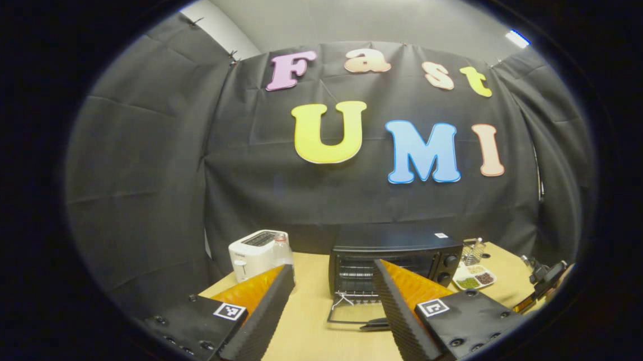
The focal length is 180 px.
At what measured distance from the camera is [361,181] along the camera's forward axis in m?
0.754

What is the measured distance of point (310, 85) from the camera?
0.827 metres

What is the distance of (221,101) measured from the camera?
89.3 cm

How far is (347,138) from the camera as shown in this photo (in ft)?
2.516

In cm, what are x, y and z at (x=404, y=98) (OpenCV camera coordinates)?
(41.5, -48.2, 75.1)

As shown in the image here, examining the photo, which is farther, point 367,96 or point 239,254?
point 367,96

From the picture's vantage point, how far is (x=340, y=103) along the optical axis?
79.3 centimetres

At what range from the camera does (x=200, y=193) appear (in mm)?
772

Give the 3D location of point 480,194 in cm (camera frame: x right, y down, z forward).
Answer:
(79.4, 7.0, 63.0)

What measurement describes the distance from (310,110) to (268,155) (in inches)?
12.53

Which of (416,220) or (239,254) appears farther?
(416,220)

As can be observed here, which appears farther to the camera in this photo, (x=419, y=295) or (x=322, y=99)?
(x=322, y=99)

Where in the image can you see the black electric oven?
(394, 260)

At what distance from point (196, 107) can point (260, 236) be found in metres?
0.850

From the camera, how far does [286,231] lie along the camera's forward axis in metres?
0.799

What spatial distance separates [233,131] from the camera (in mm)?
866

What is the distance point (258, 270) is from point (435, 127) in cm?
98.3

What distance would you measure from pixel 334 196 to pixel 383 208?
222 mm
